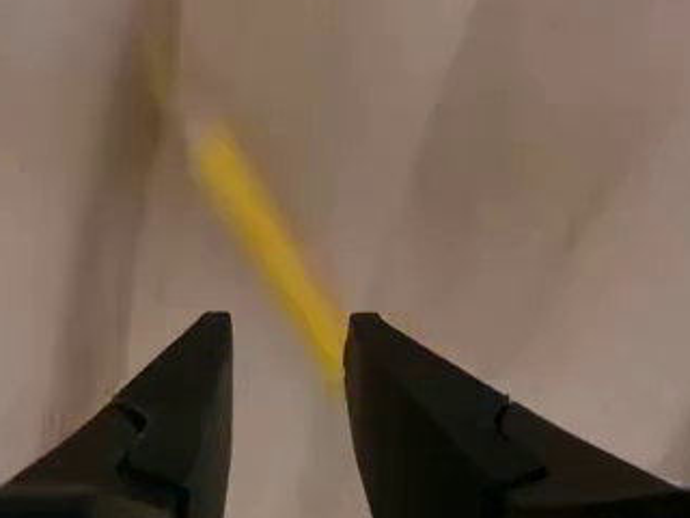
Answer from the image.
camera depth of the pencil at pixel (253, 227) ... 122 mm
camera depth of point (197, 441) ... 65 mm
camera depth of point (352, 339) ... 102 mm
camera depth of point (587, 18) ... 119 mm
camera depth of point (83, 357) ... 129 mm
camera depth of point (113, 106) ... 109 mm
